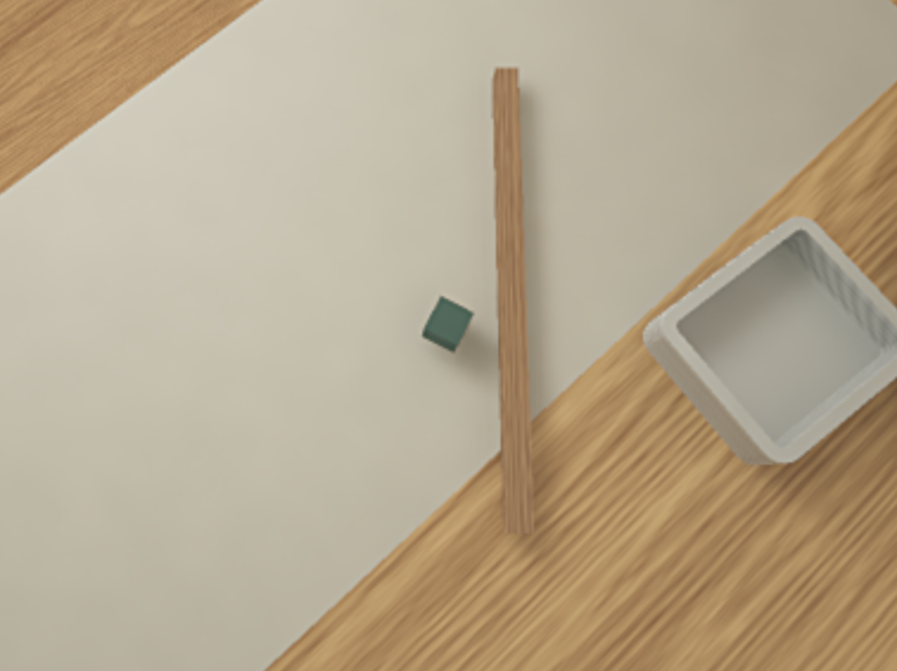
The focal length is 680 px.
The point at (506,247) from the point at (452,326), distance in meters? 0.058 metres
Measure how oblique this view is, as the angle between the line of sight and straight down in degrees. 14°
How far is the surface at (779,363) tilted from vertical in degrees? 90°
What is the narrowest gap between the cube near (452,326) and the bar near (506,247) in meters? 0.016 metres
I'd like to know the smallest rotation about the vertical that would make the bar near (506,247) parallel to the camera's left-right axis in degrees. 90°
